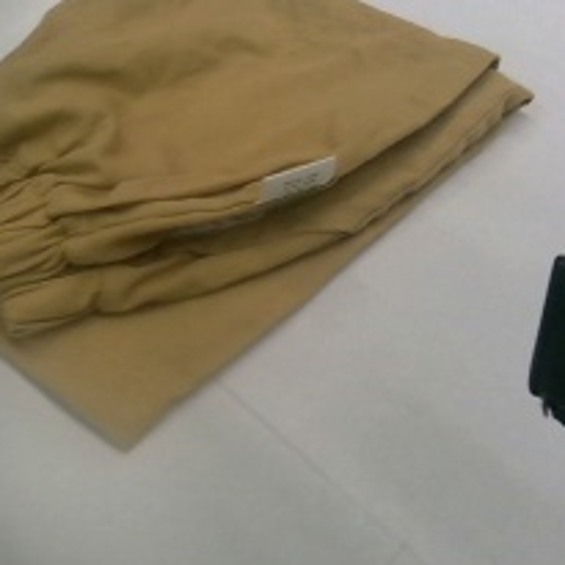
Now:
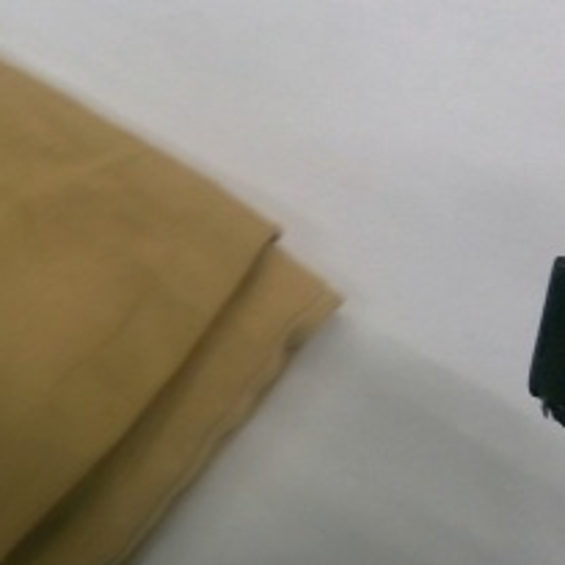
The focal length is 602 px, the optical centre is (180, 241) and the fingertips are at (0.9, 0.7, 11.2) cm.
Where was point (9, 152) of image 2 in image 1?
[343, 29]
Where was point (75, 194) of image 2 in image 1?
[383, 46]
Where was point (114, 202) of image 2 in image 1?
[405, 48]
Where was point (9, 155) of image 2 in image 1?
[343, 30]
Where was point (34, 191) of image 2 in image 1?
[360, 44]
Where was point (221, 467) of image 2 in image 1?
[444, 184]
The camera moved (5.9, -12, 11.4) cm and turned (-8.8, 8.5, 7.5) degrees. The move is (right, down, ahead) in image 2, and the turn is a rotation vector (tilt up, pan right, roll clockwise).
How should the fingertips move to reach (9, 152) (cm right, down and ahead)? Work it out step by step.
Same point in image 1: (343, 29)
Lens distortion: small
Corrected for the turn = (343, 29) rotated by (8.8, -8.5, -7.5) degrees = (222, -89)
Parallax in y = -89 - 152 = -241 px
Pixels from centre = -89 - 241 = -330 px
Depth = (focal length · move down - pixels from centre · move ahead) / parallax = (602 · (-12) - (-330) · 11.4) / (-241) = (-7224 - (-3762)) / (-241) = -3462 / (-241) = 14.4 cm
Right of the camera = (x - centre x) · depth / focal length = (9 - 180) · 14.4 / 602 = -4.1 cm
Down from the camera = (y - centre y) · depth / focal length = (152 - 241) · 14.4 / 602 = -2.1 cm
Offset = (right, down, depth) - fingertips = (-4.1, -2.1, 14.4) - (0.9, 0.7, 11.2) = (-5.0, -2.8, 3.2) cm
Between the fingers? no
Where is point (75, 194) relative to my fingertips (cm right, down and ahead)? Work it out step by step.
Same point in image 1: (383, 46)
Lens distortion: small
Corrected for the turn = (383, 46) rotated by (8.8, -8.5, -7.5) degrees = (264, -73)
Parallax in y = -73 - 194 = -267 px
Pixels from centre = -73 - 241 = -314 px
Depth = (focal length · move down - pixels from centre · move ahead) / parallax = (602 · (-12) - (-314) · 11.4) / (-267) = (-7224 - (-3579.6)) / (-267) = -3644.4 / (-267) = 13.6 cm
Right of the camera = (x - centre x) · depth / focal length = (75 - 180) · 13.6 / 602 = -2.4 cm
Down from the camera = (y - centre y) · depth / focal length = (194 - 241) · 13.6 / 602 = -1.1 cm
Offset = (right, down, depth) - fingertips = (-2.4, -1.1, 13.6) - (0.9, 0.7, 11.2) = (-3.3, -1.8, 2.4) cm
Between the fingers? no
